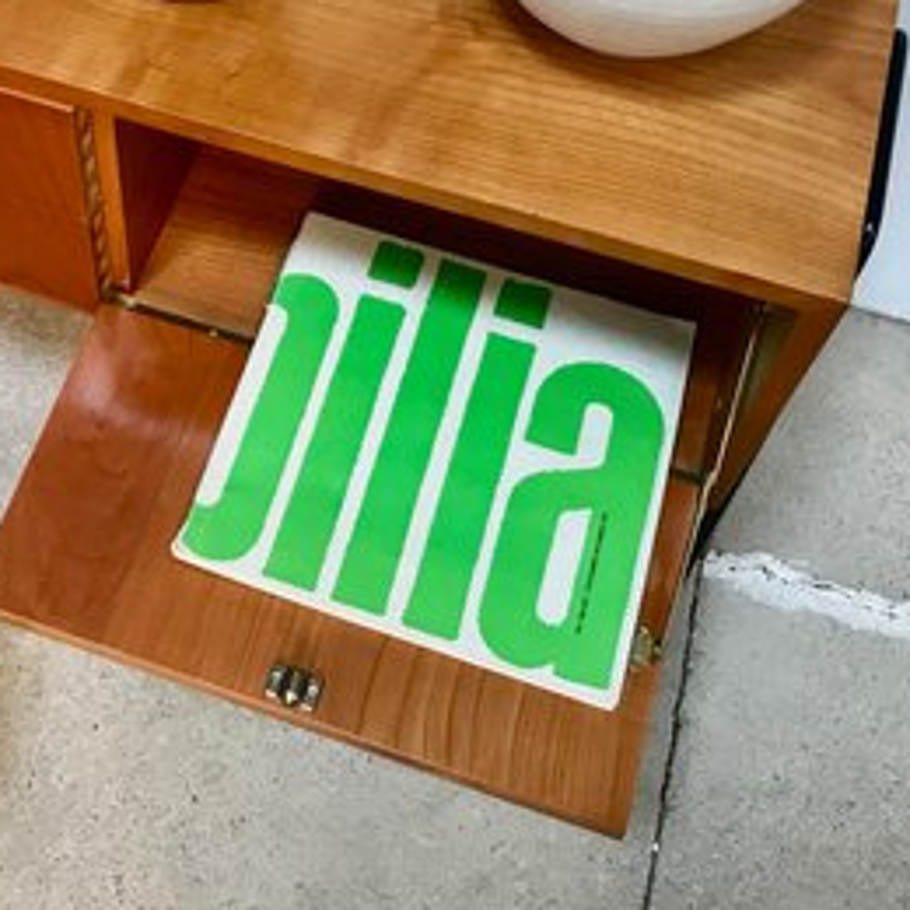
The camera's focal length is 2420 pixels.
Q1. Work out how far the cabinet door panel is from the camera's viewpoint. (in feet) Reply in plain English.
A1. I'd say 5.2 ft.

Q2. I'd like the real length of the cabinet door panel, please. (in feet) Reply in plain English.
A2. Looks like 1.5 ft.

